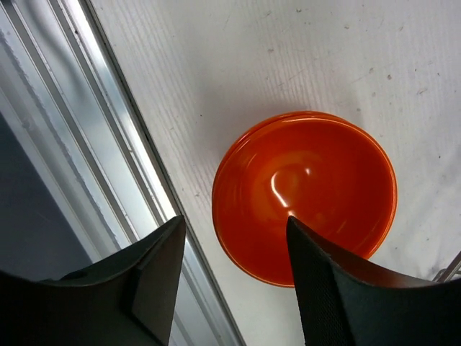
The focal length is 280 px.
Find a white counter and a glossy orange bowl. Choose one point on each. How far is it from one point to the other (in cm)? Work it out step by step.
White counter: at (324, 50), depth ≈ 20.3 cm
Glossy orange bowl: at (302, 195), depth ≈ 21.7 cm
Difference across the image ≈ 10.6 cm
Depth difference = 21.7 - 20.3 = 1.4 cm
Distance = sqrt(difference across the image^2 + depth difference^2) = sqrt(10.6^2 + 1.4^2) = 10.7 cm
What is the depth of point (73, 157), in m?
0.216
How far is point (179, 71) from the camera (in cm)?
20.3
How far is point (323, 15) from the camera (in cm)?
19.6
